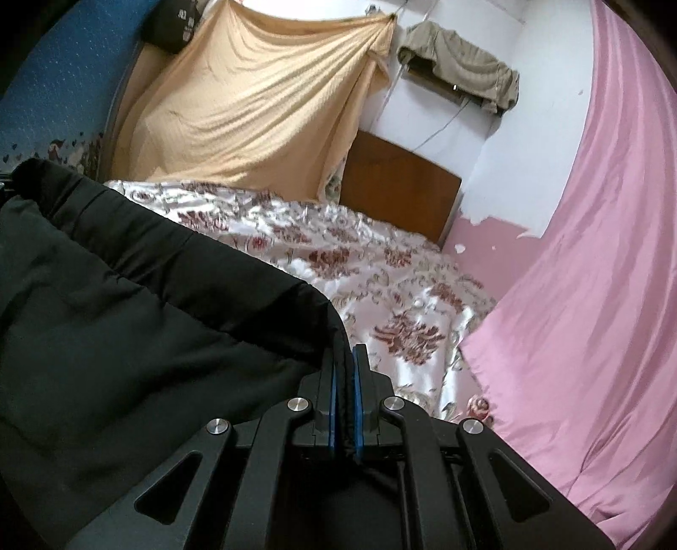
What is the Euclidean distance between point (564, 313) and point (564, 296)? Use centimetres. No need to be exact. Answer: 4 centimetres
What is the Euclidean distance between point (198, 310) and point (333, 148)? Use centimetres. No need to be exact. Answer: 126 centimetres
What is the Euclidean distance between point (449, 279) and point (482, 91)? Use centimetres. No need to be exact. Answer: 129 centimetres
